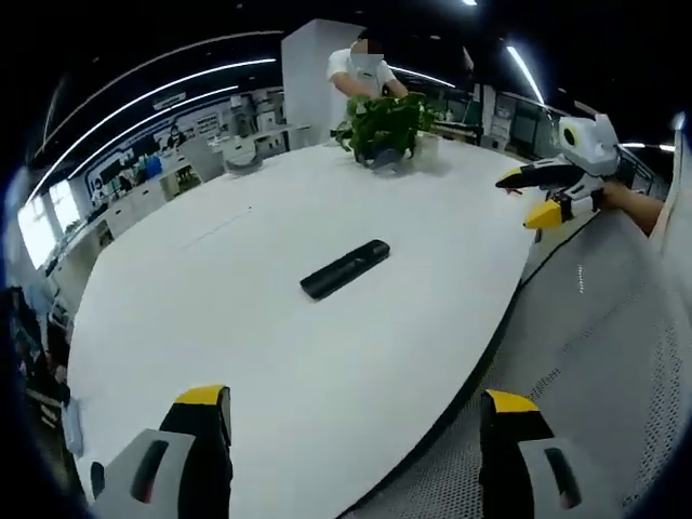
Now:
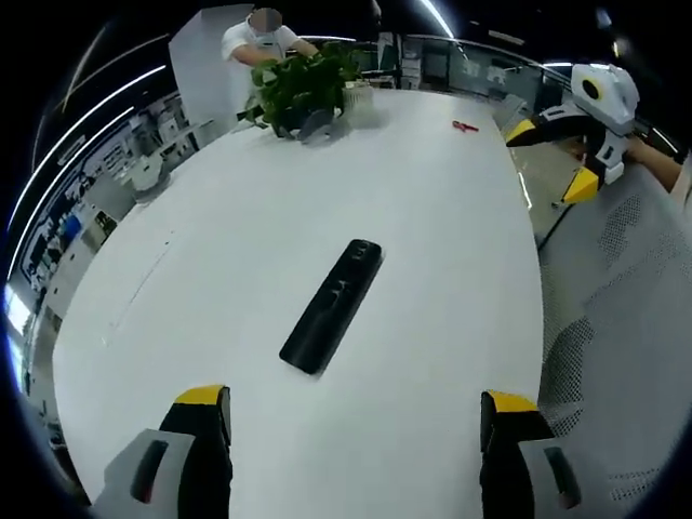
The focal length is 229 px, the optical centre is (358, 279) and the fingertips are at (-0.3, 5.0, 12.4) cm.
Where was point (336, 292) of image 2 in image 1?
[351, 263]
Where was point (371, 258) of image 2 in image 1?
[381, 253]
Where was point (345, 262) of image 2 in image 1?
[364, 249]
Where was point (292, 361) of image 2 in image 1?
[306, 289]
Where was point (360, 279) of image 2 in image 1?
[369, 261]
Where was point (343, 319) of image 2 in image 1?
[348, 277]
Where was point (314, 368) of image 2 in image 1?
[318, 295]
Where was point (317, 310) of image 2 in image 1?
[335, 267]
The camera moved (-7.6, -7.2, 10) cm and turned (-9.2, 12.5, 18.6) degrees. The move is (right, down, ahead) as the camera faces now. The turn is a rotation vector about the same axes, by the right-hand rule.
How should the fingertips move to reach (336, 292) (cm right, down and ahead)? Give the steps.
In image 1: (351, 263)
Lens distortion: small
With the camera's turn undone = (351, 263) rotated by (9.2, -12.5, -18.6) degrees = (289, 236)
Disparity in y = 236 - 292 = -56 px
Pixels from centre = 236 - 279 = -43 px
Depth = (focal length * move down - pixels from centre * move ahead) / disparity = (229 * (-7.2) - (-43) * 10) / (-56) = (-1648.8 - (-430)) / (-56) = -1218.8 / (-56) = 21.8 cm
Right of the camera = (x - centre x) * depth / focal length = (336 - 358) * 21.8 / 229 = -2.1 cm
Down from the camera = (y - centre y) * depth / focal length = (292 - 279) * 21.8 / 229 = 1.2 cm
From the fingertips = (right, down, depth) - fingertips = (-2.1, 1.2, 21.8) - (-0.3, 5.0, 12.4) = (-1.8, -3.8, 9.4) cm
Is that point where the fingertips would close? no
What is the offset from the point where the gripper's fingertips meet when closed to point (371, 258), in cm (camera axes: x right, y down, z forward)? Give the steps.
In image 1: (381, 253)
Lens distortion: small
With the camera's turn undone = (381, 253) rotated by (9.2, -12.5, -18.6) degrees = (315, 217)
Disparity in x = 315 - 371 = -56 px
Pixels from centre = 315 - 358 = -43 px
Depth = (focal length * move right - pixels from centre * move ahead) / disparity = (229 * (-7.6) - (-43) * 10) / (-56) = (-1740.4 - (-430)) / (-56) = -1310.4 / (-56) = 23.4 cm
Right of the camera = (x - centre x) * depth / focal length = (371 - 358) * 23.4 / 229 = 1.3 cm
Down from the camera = (y - centre y) * depth / focal length = (258 - 279) * 23.4 / 229 = -2.1 cm
From the fingertips = (right, down, depth) - fingertips = (1.3, -2.1, 23.4) - (-0.3, 5.0, 12.4) = (1.6, -7.1, 11.0) cm
Is that point where the fingertips would close? no
